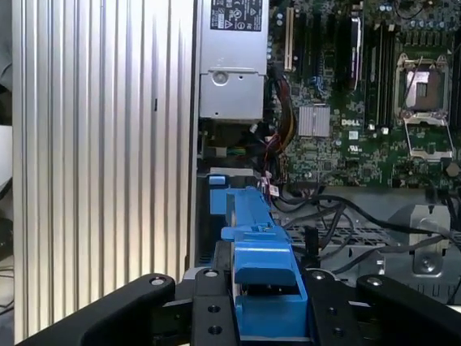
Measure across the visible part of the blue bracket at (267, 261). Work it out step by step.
True size: about 2.1 cm
Endpoints: (232, 269), (294, 256)
Size in the image = sqrt((294 - 232)^2 + (269 - 256)^2) = 63 px
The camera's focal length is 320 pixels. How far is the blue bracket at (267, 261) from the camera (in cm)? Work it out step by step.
Depth = focal length * true size / size in the image = 320 * 2.1 / 63 = 10.7 cm
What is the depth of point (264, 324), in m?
0.096
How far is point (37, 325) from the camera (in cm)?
50.8
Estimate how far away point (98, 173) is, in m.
0.500
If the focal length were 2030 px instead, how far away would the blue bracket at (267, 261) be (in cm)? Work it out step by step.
Depth = focal length * true size / size in the image = 2030 * 2.1 / 63 = 67.7 cm
